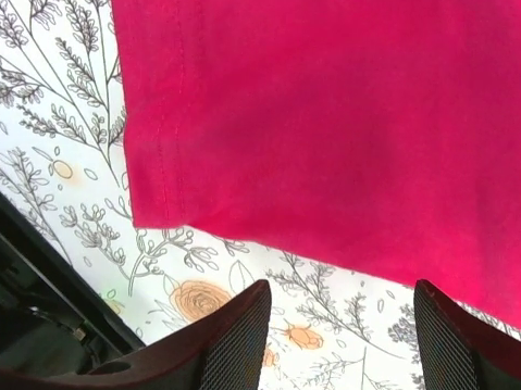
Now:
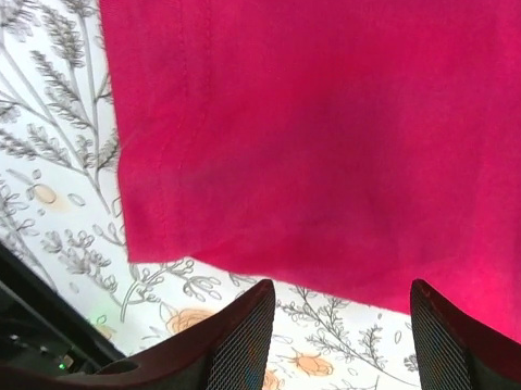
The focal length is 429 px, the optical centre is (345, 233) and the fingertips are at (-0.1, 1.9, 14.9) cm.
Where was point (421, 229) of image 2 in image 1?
[393, 193]
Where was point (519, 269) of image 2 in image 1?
[482, 231]
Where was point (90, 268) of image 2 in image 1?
[102, 242]
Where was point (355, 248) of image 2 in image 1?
[337, 214]
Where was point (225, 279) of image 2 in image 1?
[221, 249]
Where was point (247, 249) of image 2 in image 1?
[240, 216]
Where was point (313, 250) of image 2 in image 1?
[299, 216]
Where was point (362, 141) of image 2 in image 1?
[335, 110]
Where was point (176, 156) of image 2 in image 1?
[174, 125]
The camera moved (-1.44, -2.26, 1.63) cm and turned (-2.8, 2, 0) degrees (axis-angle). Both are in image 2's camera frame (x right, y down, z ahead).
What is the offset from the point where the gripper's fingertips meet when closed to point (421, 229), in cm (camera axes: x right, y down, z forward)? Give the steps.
Same point in image 1: (393, 193)
Lens distortion: small
Without the rotation = (393, 193) rotated by (2.8, -2, 0) degrees = (378, 172)
Parallax in y = 172 − 229 = -57 px
Pixels from centre = 172 − 233 = -61 px
Depth = (focal length × move down − pixels from centre × move ahead) ÷ parallax = (429 × (-2.26) − (-61) × 1.63) ÷ (-57) = (-969.54 − (-99.43)) ÷ (-57) = -870.11 ÷ (-57) = 15.3 cm
Right of the camera = (x − centre x) × depth ÷ focal length = (421 − 345) × 15.3 ÷ 429 = 2.7 cm
Down from the camera = (y − centre y) × depth ÷ focal length = (229 − 233) × 15.3 ÷ 429 = -0.1 cm
Offset = (right, down, depth) − fingertips = (2.7, -0.1, 15.3) − (-0.1, 1.9, 14.9) = (2.8, -2.0, 0.4) cm
Between the fingers? no
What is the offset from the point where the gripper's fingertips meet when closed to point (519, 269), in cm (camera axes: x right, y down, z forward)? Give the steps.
Same point in image 1: (482, 231)
Lens distortion: small
Without the rotation = (482, 231) rotated by (2.8, -2, 0) degrees = (466, 210)
Parallax in y = 210 − 269 = -59 px
Pixels from centre = 210 − 233 = -23 px
Depth = (focal length × move down − pixels from centre × move ahead) ÷ parallax = (429 × (-2.26) − (-23) × 1.63) ÷ (-59) = (-969.54 − (-37.49)) ÷ (-59) = -932.05 ÷ (-59) = 15.8 cm
Right of the camera = (x − centre x) × depth ÷ focal length = (519 − 345) × 15.8 ÷ 429 = 6.4 cm
Down from the camera = (y − centre y) × depth ÷ focal length = (269 − 233) × 15.8 ÷ 429 = 1.3 cm
Offset = (right, down, depth) − fingertips = (6.4, 1.3, 15.8) − (-0.1, 1.9, 14.9) = (6.5, -0.6, 0.9) cm
Between the fingers? no
